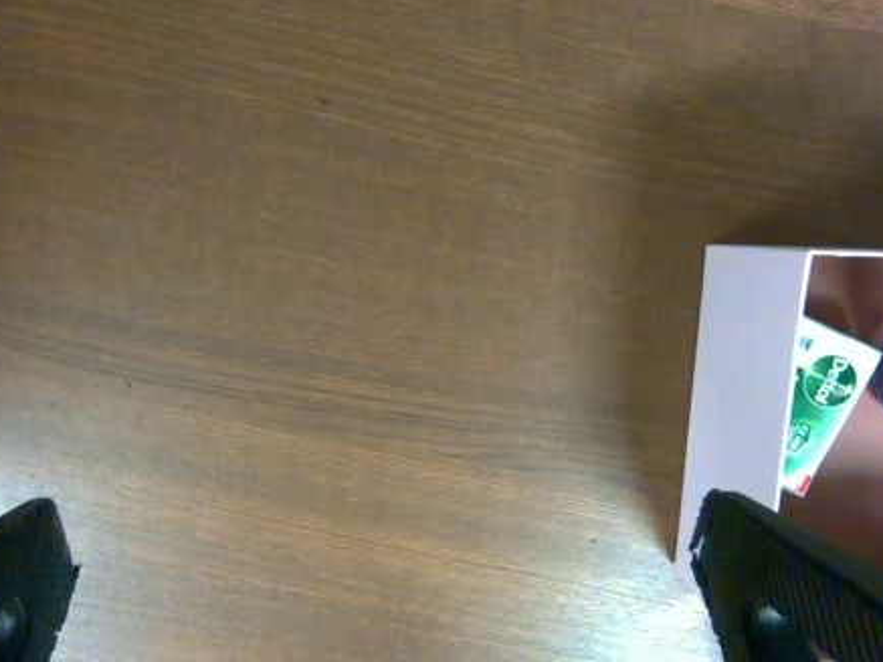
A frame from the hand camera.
what's the forward distance to the green packet from the fingertips along the gripper's axis
Report lengths in cm. Answer in JSON.
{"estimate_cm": 22}
How far do I need to slide sideways to line up with the green packet, in cm? Answer in JSON. Count right as positive.
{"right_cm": 23}
